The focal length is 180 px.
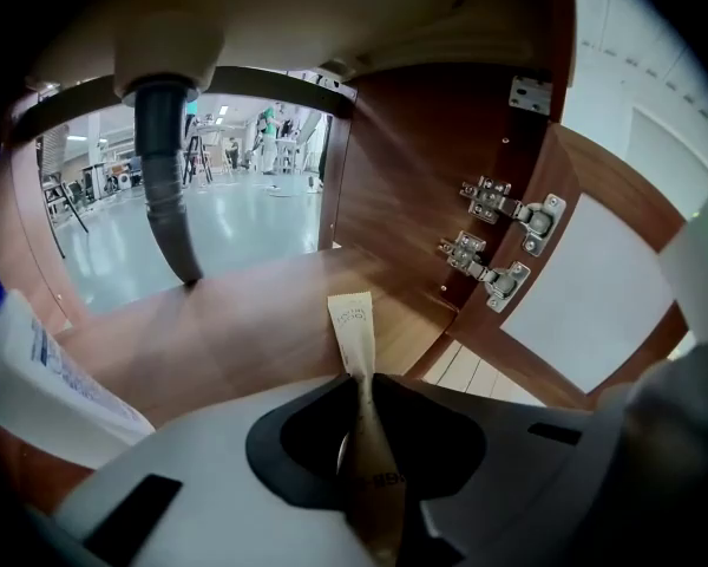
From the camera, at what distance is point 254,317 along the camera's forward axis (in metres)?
0.170

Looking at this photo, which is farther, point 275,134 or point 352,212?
point 275,134

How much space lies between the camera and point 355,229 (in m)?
0.348

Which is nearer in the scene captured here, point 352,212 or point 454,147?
point 454,147

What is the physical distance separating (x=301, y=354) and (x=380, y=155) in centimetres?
31.1

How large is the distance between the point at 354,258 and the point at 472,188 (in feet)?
0.671

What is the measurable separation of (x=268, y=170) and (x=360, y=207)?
4080 mm

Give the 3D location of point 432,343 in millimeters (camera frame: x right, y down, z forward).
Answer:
(89, 68, 188)

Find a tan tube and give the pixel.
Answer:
(353, 334)

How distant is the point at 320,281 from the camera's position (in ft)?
0.780

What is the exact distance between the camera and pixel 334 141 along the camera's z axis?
1.052 ft

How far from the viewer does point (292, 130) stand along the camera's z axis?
3242 millimetres

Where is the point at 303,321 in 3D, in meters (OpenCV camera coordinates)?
(-0.051, 0.039, 0.177)

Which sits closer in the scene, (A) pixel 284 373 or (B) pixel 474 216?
(A) pixel 284 373

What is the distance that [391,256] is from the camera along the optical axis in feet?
0.987

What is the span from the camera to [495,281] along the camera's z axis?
17.1cm

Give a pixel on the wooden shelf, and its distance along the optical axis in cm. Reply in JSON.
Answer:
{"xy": [253, 325], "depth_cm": 16.1}

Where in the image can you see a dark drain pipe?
[170, 206]

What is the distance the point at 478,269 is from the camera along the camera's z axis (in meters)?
0.175

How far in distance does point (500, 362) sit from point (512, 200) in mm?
199
